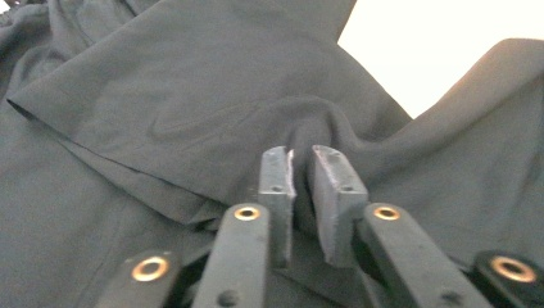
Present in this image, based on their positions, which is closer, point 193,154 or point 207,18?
point 193,154

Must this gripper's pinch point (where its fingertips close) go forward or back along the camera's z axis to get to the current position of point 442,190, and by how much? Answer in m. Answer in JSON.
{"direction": "forward", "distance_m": 0.023}

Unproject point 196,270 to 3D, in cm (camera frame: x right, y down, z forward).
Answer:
(-1.7, 2.6, 6.3)

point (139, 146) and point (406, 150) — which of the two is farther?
point (139, 146)

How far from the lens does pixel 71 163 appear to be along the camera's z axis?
0.177 m

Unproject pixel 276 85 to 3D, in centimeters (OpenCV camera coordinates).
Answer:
(0.3, -5.0, 20.1)

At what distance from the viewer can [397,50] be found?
23.4 centimetres

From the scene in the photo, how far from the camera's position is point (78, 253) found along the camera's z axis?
145 mm

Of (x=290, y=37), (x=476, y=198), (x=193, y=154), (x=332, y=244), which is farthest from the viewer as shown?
(x=290, y=37)

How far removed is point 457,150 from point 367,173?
54 millimetres

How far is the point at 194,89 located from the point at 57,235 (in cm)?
12.2

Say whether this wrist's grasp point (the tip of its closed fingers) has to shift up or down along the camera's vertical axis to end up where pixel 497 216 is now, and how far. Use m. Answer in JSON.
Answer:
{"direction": "down", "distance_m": 0.021}

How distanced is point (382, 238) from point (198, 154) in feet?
0.420

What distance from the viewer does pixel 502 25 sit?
0.818 ft

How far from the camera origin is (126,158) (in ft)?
0.563

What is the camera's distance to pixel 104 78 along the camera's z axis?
0.203 metres

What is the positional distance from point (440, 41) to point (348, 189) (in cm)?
22.9

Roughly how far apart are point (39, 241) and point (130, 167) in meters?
0.059

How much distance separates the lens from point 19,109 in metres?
0.188

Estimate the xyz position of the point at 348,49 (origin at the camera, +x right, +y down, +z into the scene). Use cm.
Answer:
(6.5, -8.9, 23.6)

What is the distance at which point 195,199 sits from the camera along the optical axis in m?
0.153

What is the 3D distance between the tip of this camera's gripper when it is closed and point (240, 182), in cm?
4.3

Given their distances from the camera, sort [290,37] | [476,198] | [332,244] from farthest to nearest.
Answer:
1. [290,37]
2. [476,198]
3. [332,244]

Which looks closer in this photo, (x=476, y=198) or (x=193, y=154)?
(x=476, y=198)

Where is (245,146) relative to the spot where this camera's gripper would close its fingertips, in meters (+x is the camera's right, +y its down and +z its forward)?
(-0.025, -0.012, 0.050)

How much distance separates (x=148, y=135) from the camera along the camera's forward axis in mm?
183

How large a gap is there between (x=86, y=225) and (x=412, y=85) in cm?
23.7
